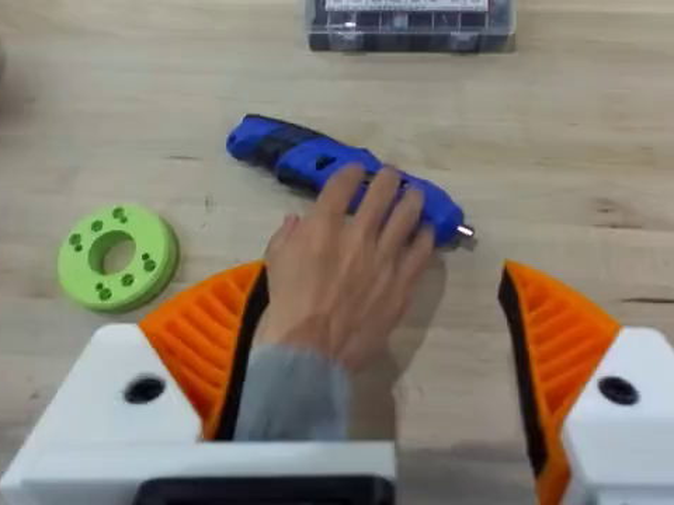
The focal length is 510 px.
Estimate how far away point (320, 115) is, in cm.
44.7
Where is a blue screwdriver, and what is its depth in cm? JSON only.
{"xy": [274, 145], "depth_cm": 39.3}
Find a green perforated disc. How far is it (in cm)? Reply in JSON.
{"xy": [115, 292], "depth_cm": 39.1}
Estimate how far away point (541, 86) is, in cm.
45.1
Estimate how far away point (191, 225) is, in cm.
43.2
